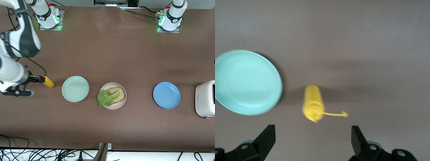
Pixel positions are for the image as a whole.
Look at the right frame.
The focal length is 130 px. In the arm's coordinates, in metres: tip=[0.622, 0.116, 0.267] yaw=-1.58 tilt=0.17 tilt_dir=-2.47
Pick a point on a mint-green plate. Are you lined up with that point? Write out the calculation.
Mint-green plate: pixel (246, 82)
Where the gripper would land: (310, 79)
Offset right in the picture ≈ -0.195 m
Offset up in the picture ≈ -0.003 m
Picture right, in the arm's axes = (cos(yaw), sin(yaw)) = (cos(-1.58), sin(-1.58)) = (-0.009, -1.000)
Picture up, in the arm's axes = (-sin(yaw), cos(yaw)) = (1.000, -0.009)
Move = offset right × picture right + offset up × picture up = -0.195 × (-0.009, -1.000) + (-0.003) × (1.000, -0.009) = (-0.001, 0.195) m
Goal = tip + move = (0.622, 0.116) + (-0.001, 0.195) = (0.621, 0.311) m
Length of the move = √((-0.001)² + 0.195²) = 0.195 m
Lined up (within 0.02 m)? 0.195 ≥ 0.02, so no
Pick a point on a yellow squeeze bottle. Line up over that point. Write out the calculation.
Yellow squeeze bottle: pixel (312, 106)
Where the gripper would land: (310, 79)
Offset right in the picture ≈ 0.002 m
Offset up in the picture ≈ -0.030 m
Picture right, in the arm's axes = (cos(yaw), sin(yaw)) = (cos(-1.58), sin(-1.58)) = (-0.009, -1.000)
Picture up, in the arm's axes = (-sin(yaw), cos(yaw)) = (1.000, -0.009)
Move = offset right × picture right + offset up × picture up = 0.002 × (-0.009, -1.000) + (-0.030) × (1.000, -0.009) = (-0.030, -0.002) m
Goal = tip + move = (0.622, 0.116) + (-0.030, -0.002) = (0.592, 0.114) m
Length of the move = √((-0.030)² + (-0.002)²) = 0.030 m
Lined up before the move (within 0.02 m)? 0.030 ≥ 0.02, so no
